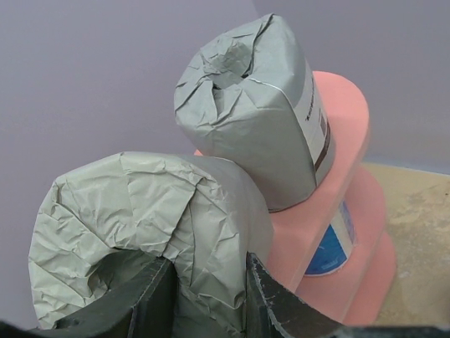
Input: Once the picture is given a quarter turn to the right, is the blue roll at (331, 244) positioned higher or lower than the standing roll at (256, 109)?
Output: lower
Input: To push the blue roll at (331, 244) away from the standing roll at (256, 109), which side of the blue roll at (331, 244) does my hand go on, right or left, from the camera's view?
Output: left
